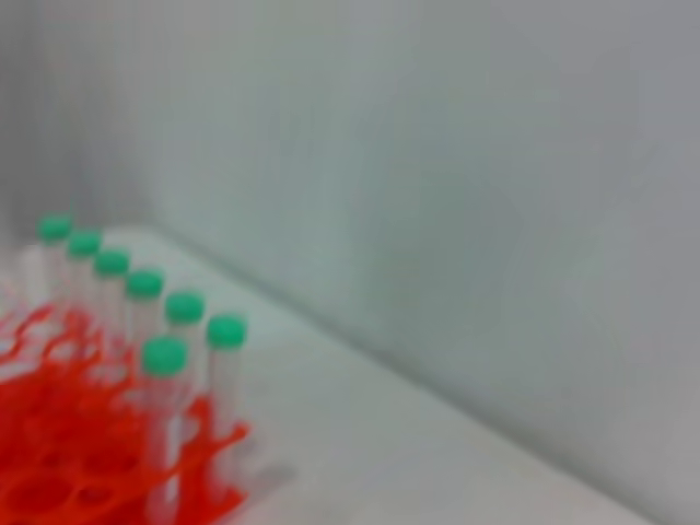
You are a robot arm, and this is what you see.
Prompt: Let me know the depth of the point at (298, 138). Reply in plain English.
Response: Around 604mm.

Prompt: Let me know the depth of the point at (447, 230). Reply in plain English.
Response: Around 516mm.

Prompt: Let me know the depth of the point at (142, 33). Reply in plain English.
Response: Around 720mm.

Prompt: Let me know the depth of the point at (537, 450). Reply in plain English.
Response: Around 496mm.

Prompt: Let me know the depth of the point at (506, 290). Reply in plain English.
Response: Around 493mm.

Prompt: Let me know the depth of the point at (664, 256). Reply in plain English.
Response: Around 410mm.

